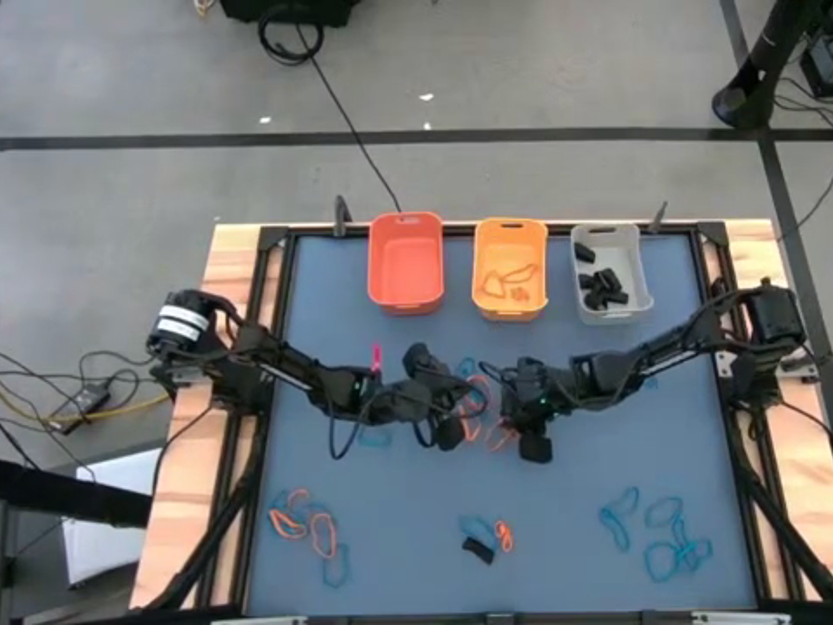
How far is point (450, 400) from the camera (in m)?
0.94
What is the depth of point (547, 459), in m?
0.92
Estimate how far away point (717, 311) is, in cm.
71.3
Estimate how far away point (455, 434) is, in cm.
89.1
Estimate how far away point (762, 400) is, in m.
0.91
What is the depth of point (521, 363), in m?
0.98
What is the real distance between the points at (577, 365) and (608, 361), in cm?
5.1
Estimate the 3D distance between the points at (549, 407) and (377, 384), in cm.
27.9
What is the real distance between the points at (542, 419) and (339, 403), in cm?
33.7
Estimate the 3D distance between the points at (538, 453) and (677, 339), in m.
0.31
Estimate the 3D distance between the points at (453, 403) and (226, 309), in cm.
38.9
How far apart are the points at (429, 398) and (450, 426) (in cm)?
5.8
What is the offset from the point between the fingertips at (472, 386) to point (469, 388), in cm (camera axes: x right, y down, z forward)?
-0.6, 0.1, -1.4
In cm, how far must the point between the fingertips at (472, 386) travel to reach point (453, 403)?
8.0
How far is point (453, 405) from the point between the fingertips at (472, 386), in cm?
8.0
